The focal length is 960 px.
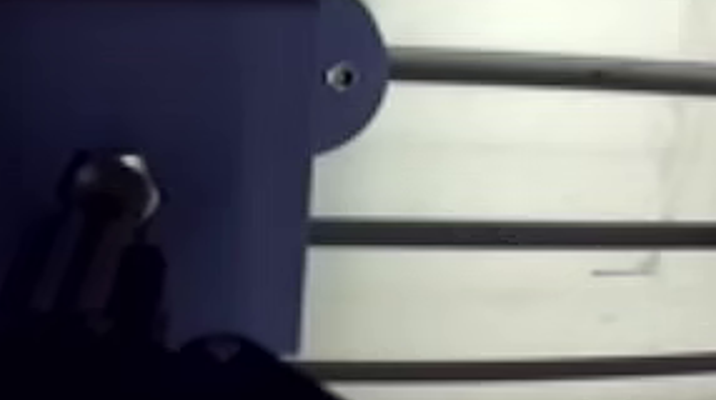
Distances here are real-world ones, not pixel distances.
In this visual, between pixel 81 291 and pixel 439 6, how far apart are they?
12.5cm

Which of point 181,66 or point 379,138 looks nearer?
point 181,66

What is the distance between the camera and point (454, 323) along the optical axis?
0.283 metres

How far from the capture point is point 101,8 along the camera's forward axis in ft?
0.512

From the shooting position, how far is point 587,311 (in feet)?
0.940

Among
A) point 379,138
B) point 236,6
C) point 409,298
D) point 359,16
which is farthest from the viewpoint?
point 409,298

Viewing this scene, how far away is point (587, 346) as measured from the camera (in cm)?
29.4

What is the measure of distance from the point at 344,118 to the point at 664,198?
3.96 inches

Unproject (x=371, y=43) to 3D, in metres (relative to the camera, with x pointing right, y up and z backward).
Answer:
(0.003, 0.038, -0.231)

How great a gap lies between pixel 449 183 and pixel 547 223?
36mm

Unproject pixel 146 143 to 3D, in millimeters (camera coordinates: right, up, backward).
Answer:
(-38, 10, -169)

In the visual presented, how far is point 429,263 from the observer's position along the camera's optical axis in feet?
0.893

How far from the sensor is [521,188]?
26.3cm

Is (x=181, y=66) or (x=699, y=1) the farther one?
(x=699, y=1)

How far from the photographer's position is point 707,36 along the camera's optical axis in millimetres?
245

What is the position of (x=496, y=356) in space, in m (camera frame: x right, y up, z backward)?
(0.043, -0.048, -0.291)

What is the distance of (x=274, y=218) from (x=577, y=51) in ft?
0.348

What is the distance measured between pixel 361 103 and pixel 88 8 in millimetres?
93

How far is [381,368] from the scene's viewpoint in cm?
29.6

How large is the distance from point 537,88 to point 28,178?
13.6cm

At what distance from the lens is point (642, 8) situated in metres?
0.239

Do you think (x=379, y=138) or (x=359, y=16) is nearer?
(x=359, y=16)

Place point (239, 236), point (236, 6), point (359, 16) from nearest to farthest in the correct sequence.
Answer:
1. point (236, 6)
2. point (239, 236)
3. point (359, 16)
